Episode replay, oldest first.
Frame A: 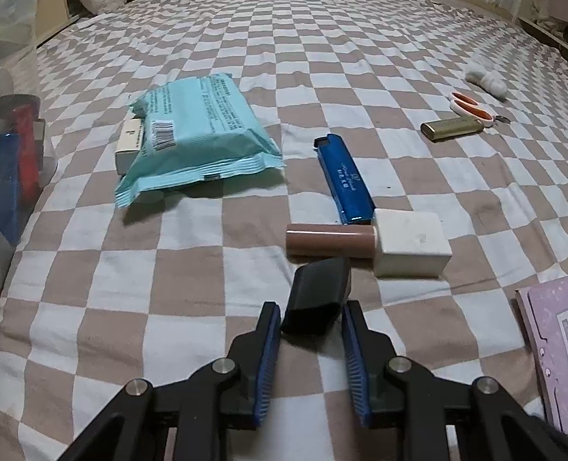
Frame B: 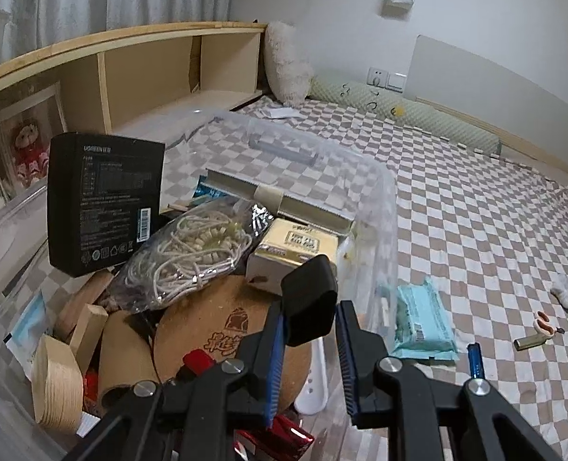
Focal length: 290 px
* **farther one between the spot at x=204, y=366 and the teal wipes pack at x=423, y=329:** the teal wipes pack at x=423, y=329
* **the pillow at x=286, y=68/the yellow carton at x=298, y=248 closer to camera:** the yellow carton
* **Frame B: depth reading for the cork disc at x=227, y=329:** 164 mm
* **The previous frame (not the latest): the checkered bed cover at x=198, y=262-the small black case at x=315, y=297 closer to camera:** the small black case
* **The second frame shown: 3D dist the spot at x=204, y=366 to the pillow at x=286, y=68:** 1041 mm
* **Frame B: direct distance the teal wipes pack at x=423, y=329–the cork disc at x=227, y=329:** 270 mm
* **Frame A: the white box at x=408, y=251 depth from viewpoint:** 129 mm
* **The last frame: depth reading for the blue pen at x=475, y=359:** 309 mm
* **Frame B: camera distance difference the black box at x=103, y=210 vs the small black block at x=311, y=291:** 77 mm
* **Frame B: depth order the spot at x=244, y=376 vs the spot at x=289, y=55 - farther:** the spot at x=289, y=55
